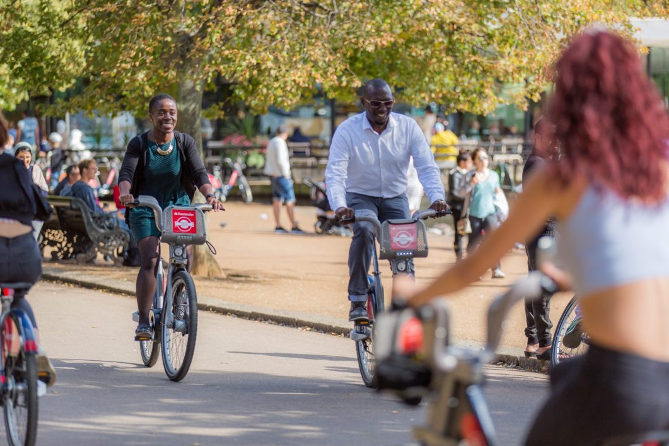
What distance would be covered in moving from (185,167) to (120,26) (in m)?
9.80

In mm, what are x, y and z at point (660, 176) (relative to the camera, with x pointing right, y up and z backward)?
(782, 112, -5429)

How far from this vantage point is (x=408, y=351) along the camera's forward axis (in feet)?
18.0

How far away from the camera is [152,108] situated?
1509cm

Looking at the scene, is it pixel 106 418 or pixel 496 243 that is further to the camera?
pixel 106 418

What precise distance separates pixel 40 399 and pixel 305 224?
3040 centimetres

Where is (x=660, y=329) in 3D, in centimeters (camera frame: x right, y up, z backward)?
(77, -25, -533)

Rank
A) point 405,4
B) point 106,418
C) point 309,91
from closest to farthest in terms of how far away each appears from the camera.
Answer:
point 106,418, point 405,4, point 309,91

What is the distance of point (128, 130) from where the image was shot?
68.8 m

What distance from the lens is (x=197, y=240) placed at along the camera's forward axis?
14.5 m

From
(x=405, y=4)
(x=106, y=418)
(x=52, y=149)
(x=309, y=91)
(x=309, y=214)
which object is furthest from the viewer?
(x=52, y=149)

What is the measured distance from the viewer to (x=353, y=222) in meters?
13.6

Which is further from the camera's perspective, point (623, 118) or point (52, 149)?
point (52, 149)

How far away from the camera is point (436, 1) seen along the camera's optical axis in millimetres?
24012

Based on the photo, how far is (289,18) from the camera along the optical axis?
24185mm

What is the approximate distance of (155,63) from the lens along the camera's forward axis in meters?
24.5

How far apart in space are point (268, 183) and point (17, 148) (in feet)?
103

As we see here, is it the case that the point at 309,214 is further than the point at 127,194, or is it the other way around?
the point at 309,214

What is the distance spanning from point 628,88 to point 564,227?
1.33 feet

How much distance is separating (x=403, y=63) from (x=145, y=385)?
48.1ft

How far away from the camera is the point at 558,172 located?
212 inches

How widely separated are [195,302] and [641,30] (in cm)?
1803

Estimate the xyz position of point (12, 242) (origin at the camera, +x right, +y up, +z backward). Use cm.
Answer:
(-144, -9, -1013)
